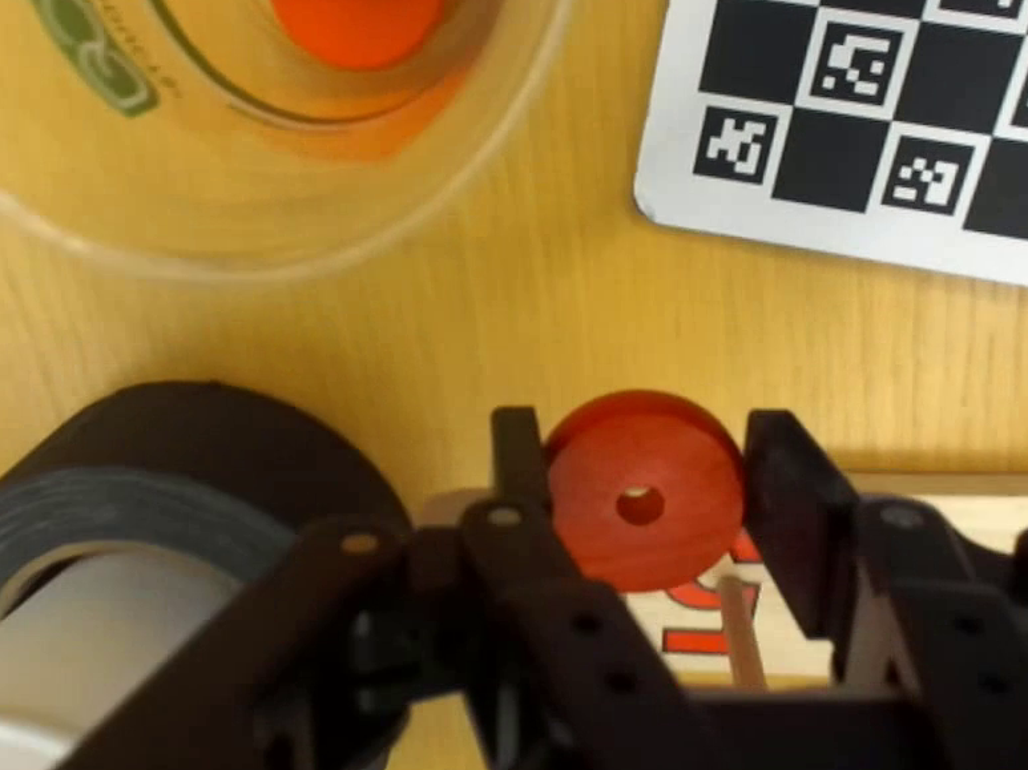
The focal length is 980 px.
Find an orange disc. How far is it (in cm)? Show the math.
Pixel: (645, 463)
Edge pixels: (638, 391), (655, 590)
Span in the image = √((655 − 638)² + (590 − 391)²) = 200 px
Real span ≈ 3.5 cm
Depth = focal length × real span / span in the image = 980 × 3.5 / 200 = 17.1 cm
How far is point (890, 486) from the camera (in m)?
0.236
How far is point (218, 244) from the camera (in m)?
0.241
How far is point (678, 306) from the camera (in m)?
0.233
